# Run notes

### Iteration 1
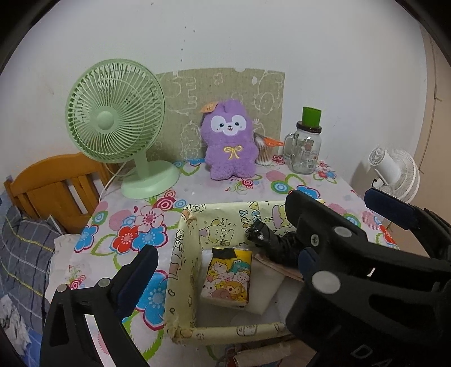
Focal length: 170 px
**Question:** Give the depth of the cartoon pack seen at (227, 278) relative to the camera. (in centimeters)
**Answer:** 17.6 cm

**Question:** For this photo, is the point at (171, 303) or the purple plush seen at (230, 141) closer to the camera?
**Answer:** The point at (171, 303)

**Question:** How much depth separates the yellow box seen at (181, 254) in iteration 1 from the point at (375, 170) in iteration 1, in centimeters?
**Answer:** 33.7 cm

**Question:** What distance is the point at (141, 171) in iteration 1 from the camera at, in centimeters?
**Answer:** 40.7 cm


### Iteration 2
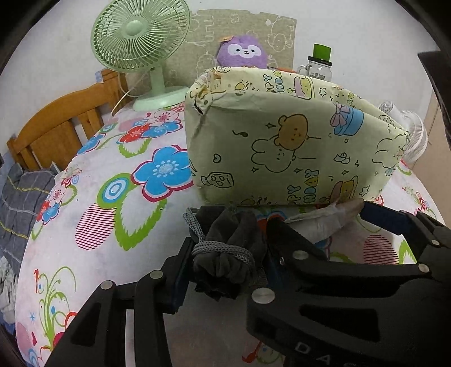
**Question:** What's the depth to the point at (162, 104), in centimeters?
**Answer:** 34.7 cm

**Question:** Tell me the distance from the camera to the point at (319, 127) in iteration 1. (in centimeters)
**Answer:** 38.6 cm

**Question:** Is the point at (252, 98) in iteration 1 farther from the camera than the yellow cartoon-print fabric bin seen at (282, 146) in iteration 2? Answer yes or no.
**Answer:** Yes

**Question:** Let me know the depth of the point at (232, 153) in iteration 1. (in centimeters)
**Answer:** 40.7 cm

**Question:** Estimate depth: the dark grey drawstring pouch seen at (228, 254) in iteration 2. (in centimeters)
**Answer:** 8.6 cm

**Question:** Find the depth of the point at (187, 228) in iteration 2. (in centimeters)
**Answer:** 13.9 cm

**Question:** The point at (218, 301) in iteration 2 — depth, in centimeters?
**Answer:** 10.0 cm

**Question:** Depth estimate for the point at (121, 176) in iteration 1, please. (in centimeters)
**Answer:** 42.8 cm

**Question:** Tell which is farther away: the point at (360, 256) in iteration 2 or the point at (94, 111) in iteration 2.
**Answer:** The point at (94, 111) in iteration 2

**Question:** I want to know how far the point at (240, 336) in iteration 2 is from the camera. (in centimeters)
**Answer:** 8.4 cm

